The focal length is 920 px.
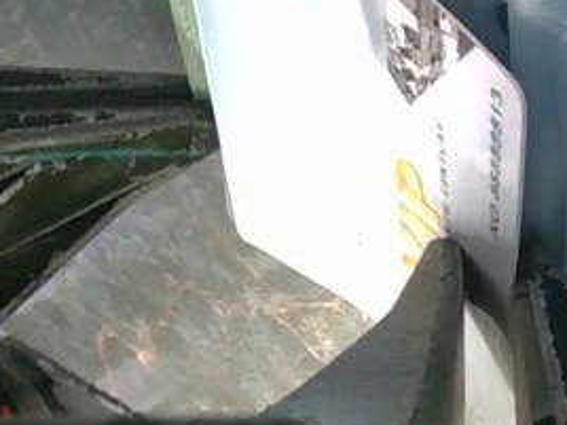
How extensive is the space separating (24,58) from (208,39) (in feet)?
0.421

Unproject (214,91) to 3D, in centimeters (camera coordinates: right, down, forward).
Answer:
(-1.3, -2.4, 18.9)

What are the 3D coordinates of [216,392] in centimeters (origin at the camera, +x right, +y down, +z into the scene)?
(-2.0, 6.0, 32.3)

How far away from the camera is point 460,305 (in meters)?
0.116

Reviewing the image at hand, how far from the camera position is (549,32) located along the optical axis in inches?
4.58

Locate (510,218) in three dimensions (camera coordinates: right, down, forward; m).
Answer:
(0.032, 0.001, 0.128)

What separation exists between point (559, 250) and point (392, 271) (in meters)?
0.045

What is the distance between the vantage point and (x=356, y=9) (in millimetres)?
144

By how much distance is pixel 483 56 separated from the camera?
0.119 m

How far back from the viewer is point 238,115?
187 millimetres

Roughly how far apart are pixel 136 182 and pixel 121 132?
19 millimetres

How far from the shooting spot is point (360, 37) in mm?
146

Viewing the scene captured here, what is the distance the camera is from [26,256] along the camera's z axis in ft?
0.705

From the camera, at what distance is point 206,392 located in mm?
332

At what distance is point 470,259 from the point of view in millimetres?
142

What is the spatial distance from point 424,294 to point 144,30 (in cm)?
12.8
